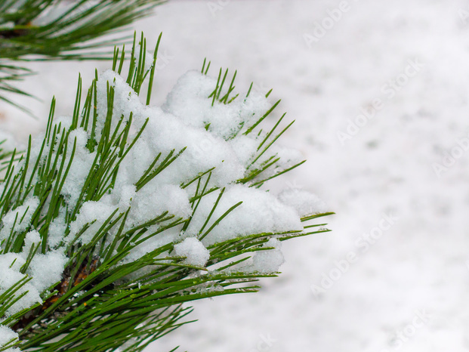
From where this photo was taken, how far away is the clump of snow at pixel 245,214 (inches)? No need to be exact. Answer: 16 inches
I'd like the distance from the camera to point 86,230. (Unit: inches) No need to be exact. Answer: 16 inches
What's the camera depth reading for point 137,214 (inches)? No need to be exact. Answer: 16 inches
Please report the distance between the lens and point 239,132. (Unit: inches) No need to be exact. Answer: 17 inches
